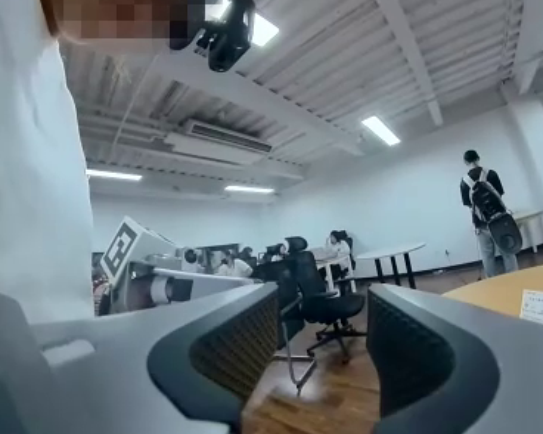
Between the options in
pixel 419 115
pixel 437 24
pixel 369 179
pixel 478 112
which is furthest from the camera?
pixel 369 179

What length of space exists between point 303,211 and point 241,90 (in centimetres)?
389.6

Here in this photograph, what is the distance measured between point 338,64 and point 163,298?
2.790m

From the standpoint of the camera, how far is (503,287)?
62.8cm

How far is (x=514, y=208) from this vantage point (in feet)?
7.721

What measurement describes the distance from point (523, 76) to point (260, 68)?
3.953m

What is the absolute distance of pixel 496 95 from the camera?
2280mm

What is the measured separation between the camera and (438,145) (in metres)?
3.234

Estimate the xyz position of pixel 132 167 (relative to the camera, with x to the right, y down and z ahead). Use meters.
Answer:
(-2.959, -0.922, 4.424)

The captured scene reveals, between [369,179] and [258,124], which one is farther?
[369,179]

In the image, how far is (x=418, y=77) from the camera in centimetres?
192.7

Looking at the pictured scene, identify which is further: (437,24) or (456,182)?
(456,182)

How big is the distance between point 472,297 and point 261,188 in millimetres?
4805

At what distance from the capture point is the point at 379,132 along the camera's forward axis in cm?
268.6

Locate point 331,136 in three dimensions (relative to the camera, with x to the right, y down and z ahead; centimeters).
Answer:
(98.8, -136.2, 350.3)

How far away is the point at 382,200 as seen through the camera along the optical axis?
4.173 meters

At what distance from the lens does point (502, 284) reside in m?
0.655
